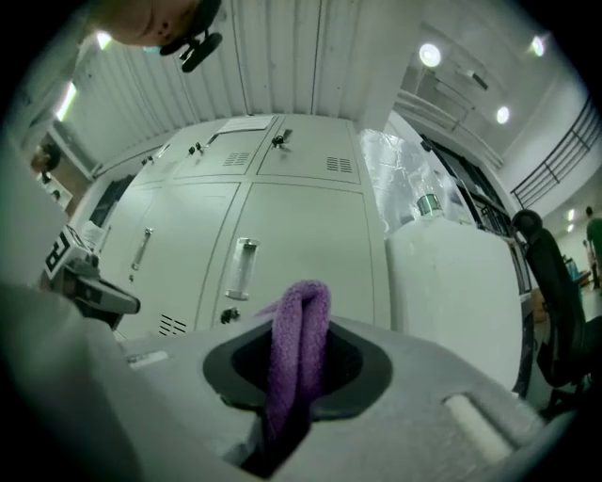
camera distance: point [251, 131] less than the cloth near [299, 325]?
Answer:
No.
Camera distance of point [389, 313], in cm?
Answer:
Roughly 20.2 cm.
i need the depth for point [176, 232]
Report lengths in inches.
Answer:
Roughly 10.1 in.
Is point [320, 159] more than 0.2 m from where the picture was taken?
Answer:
Yes.
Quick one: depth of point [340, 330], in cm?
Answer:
Roughly 6.9 cm.
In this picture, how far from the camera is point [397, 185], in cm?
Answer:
Roughly 39.3 cm.
